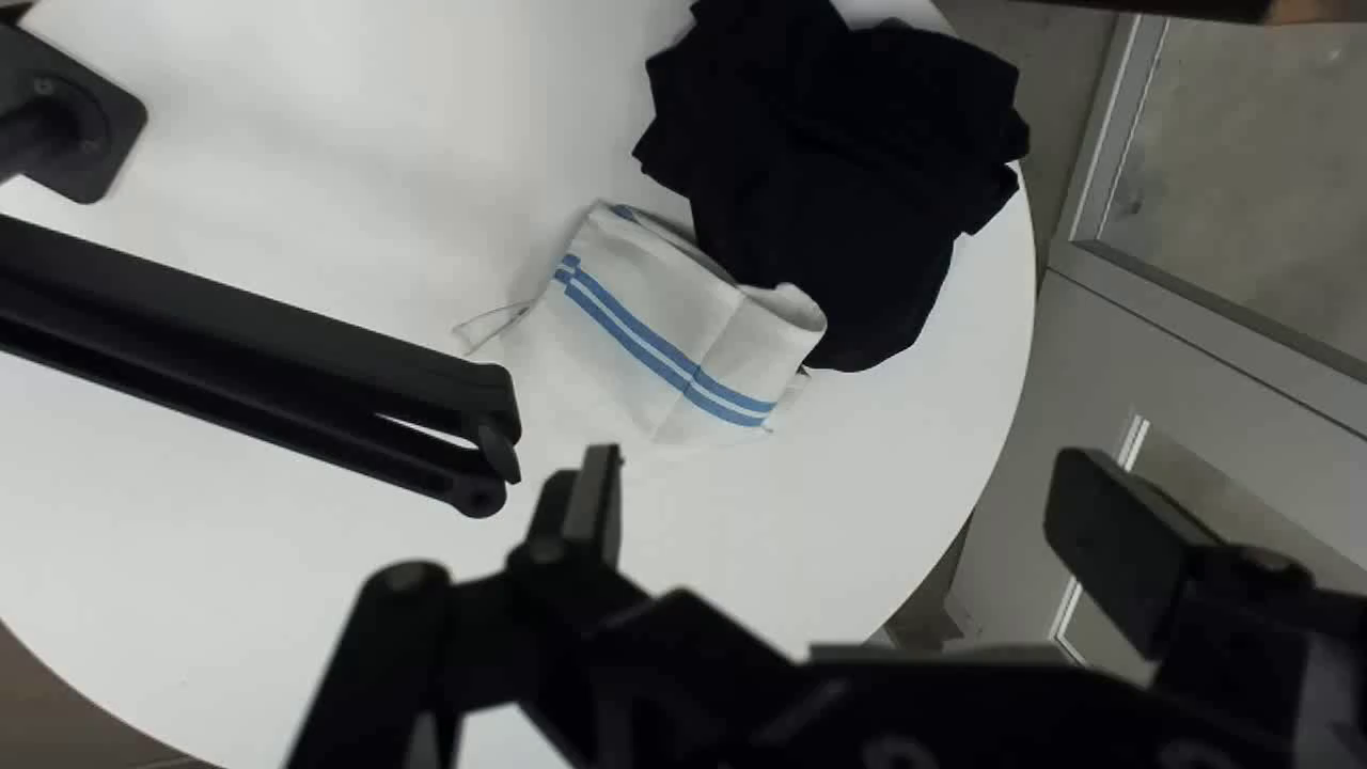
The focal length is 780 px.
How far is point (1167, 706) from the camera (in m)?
0.079
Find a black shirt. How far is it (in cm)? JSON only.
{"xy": [833, 172], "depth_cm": 54.2}
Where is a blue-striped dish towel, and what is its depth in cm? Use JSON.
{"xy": [673, 332], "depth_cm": 56.6}
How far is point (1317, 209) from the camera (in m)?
1.201
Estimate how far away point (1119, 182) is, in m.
1.555
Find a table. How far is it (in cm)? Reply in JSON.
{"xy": [373, 160], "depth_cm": 53.3}
